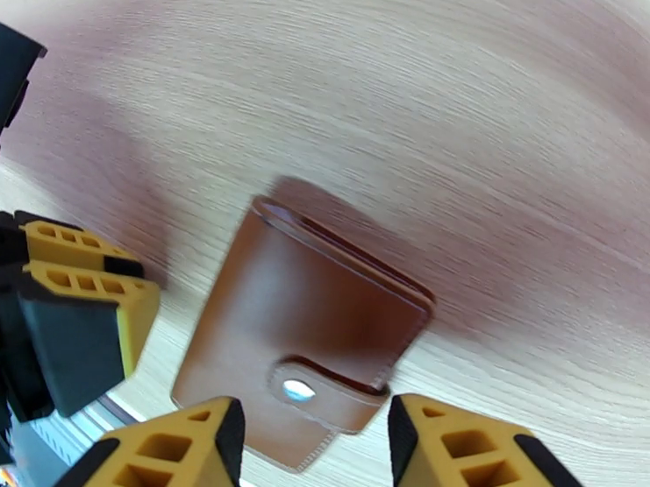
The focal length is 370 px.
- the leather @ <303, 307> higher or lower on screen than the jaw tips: Higher.
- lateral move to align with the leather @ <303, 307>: Left: 0.6 centimetres.
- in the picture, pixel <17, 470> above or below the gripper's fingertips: Below.
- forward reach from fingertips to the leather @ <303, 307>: 4.1 centimetres.
